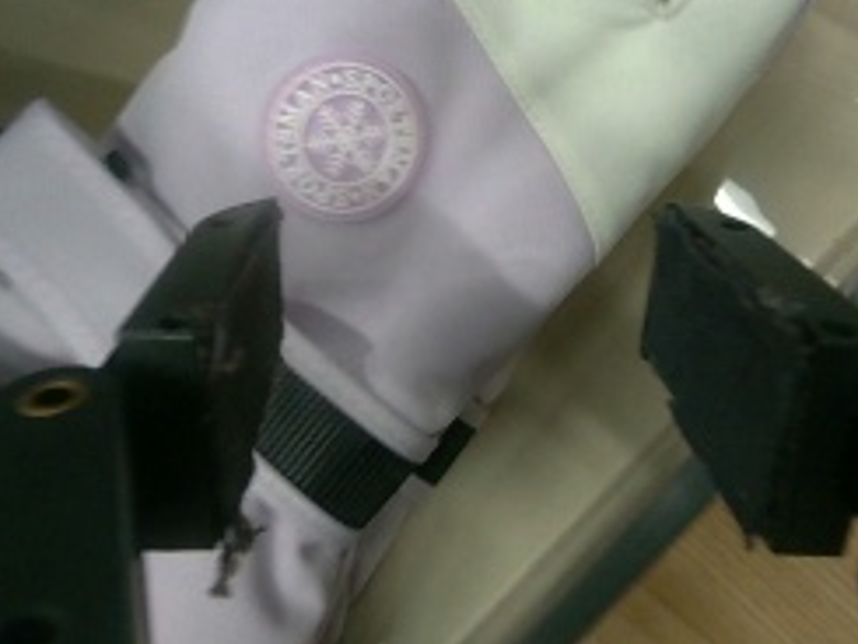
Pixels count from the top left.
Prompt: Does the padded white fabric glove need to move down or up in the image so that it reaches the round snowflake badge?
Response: Down.

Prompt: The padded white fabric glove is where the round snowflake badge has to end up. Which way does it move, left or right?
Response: Right.

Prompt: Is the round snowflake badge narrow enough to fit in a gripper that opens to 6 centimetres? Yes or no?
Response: Yes.

